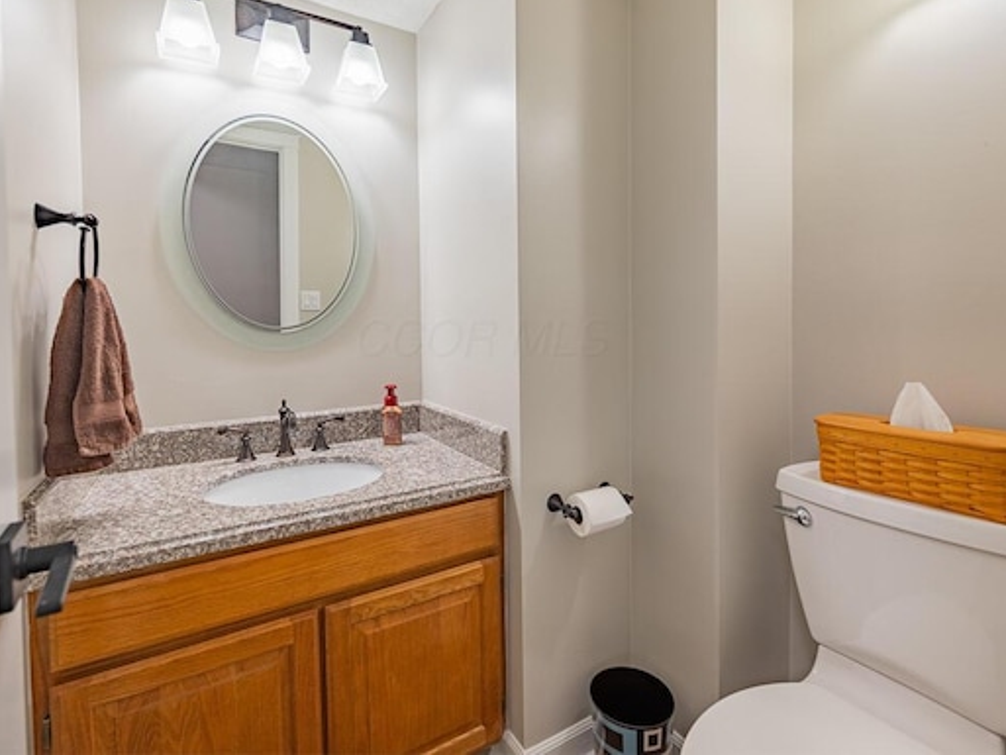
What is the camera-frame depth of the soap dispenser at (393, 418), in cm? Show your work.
Edges: (391, 383), (393, 445)
Actual size parallel to the image plane: about 20.5 cm
Size in pixels = sqrt((393 - 391)^2 + (445 - 383)^2) = 62 px
Focal length: about 510 px
Distance from the camera = focal length * actual size / size in pixels = 510 * 20.5 / 62 = 168.6 cm
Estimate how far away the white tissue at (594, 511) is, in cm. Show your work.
Edges: (566, 521), (629, 500)
Actual size parallel to the image plane: about 17.5 cm
Size in pixels = sqrt((629 - 566)^2 + (521 - 500)^2) = 66 px
Distance from the camera = focal length * actual size / size in pixels = 510 * 17.5 / 66 = 135.2 cm
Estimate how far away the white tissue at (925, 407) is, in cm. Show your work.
Edges: (889, 420), (950, 420)
Actual size parallel to the image plane: about 12.7 cm
Size in pixels = 950 - 889 = 61 px
Distance from the camera = focal length * actual size / size in pixels = 510 * 12.7 / 61 = 106.2 cm
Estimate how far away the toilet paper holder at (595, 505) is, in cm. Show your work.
Edges: (549, 511), (630, 494)
Actual size parallel to the image plane: about 22.1 cm
Size in pixels = sqrt((630 - 549)^2 + (511 - 494)^2) = 83 px
Distance from the camera = focal length * actual size / size in pixels = 510 * 22.1 / 83 = 135.8 cm
